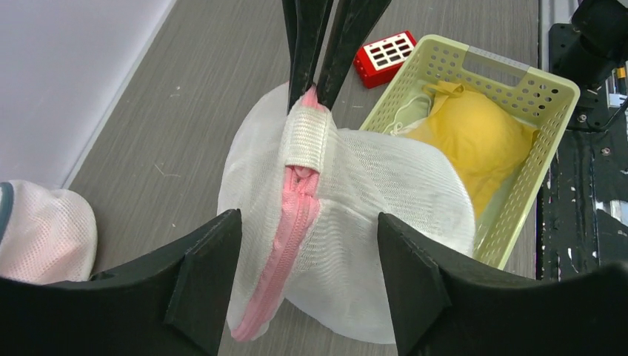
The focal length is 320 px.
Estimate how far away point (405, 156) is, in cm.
17.0
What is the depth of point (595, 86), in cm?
46.1
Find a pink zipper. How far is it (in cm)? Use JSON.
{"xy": [299, 203], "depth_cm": 11.4}
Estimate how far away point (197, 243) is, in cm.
10.1
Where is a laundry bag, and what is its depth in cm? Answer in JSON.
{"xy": [315, 176], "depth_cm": 11.7}
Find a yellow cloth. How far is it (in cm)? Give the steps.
Pixel: (469, 129)
Edge pixels: (430, 113), (508, 175)
Size in the image = √((508 - 430)² + (175 - 113)²) = 100 px
Real size ≈ 13.2 cm
Distance = focal length × real size / size in the image = 320 × 13.2 / 100 = 42.2 cm
